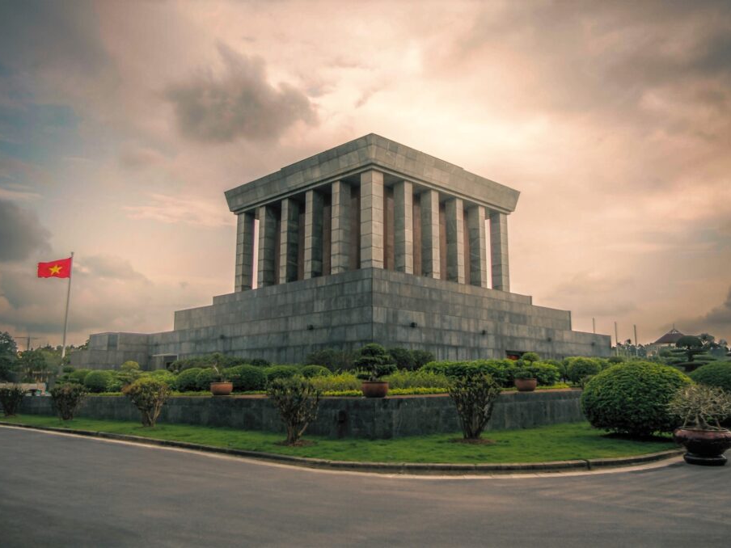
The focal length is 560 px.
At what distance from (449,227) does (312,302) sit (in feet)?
49.4

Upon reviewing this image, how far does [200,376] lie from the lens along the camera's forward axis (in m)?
25.2

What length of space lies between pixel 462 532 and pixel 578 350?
39.4 metres

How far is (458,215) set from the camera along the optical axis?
42959mm

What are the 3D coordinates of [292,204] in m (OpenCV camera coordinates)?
(-5.59, -5.35, 42.75)

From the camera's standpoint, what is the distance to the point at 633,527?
7188 millimetres

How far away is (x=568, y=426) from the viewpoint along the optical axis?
67.1 ft

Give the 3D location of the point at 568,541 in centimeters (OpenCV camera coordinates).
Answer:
(238, 313, 650)

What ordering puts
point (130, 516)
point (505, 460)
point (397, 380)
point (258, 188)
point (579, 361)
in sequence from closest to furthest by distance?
point (130, 516) < point (505, 460) < point (397, 380) < point (579, 361) < point (258, 188)

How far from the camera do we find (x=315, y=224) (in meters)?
40.1

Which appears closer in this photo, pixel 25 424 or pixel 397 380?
pixel 397 380

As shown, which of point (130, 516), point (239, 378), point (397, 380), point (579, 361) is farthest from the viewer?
point (579, 361)

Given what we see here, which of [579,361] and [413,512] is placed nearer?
[413,512]

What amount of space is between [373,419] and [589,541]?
378 inches

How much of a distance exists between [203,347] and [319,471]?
2819 cm

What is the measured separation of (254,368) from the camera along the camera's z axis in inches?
941

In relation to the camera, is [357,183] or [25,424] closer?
[25,424]

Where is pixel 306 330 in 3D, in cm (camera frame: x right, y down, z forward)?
(-343, 325, 3235)

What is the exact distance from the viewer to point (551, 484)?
1055cm

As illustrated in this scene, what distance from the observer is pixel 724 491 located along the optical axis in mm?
9796

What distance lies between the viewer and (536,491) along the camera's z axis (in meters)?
9.85

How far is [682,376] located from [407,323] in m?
15.9

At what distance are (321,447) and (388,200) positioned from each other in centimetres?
2761
